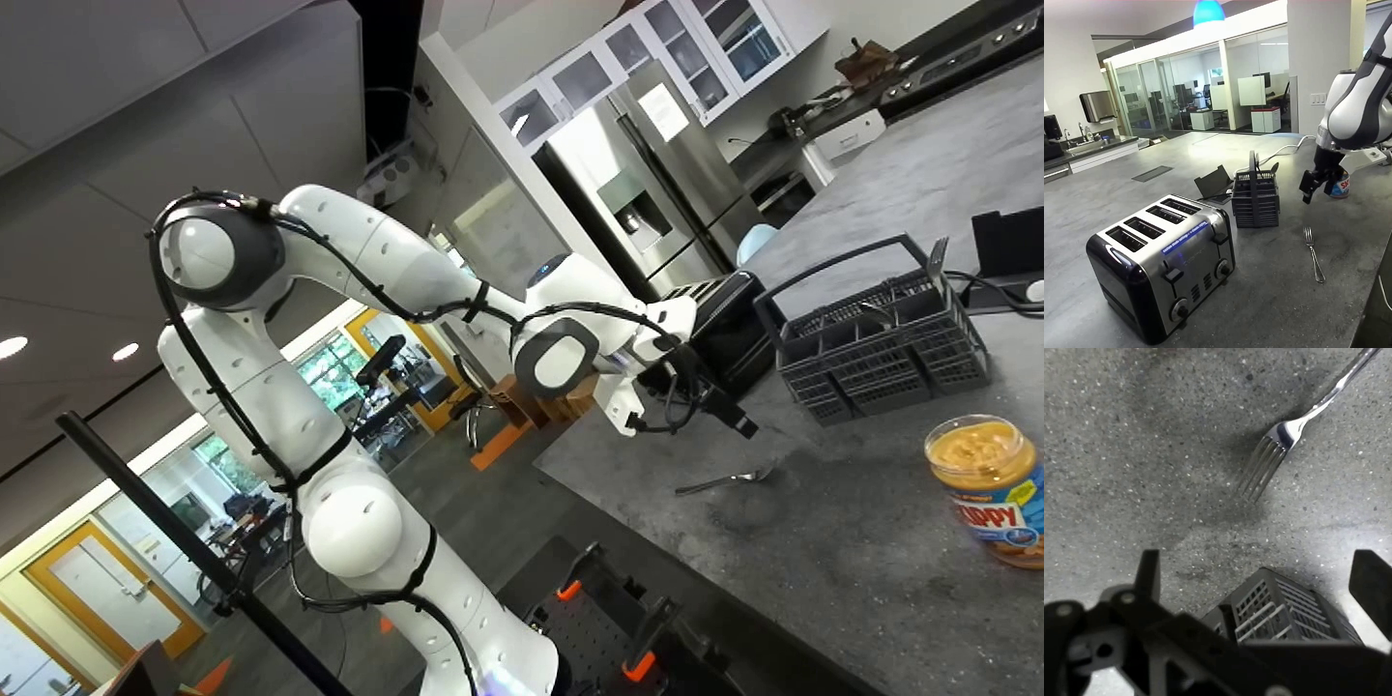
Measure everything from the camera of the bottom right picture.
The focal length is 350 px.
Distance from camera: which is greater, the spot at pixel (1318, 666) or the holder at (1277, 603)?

holder at (1277, 603)

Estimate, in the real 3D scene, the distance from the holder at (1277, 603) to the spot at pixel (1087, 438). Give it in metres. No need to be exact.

0.20

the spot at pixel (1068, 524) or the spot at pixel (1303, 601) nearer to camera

spot at pixel (1068, 524)

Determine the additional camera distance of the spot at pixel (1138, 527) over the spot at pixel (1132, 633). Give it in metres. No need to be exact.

0.19

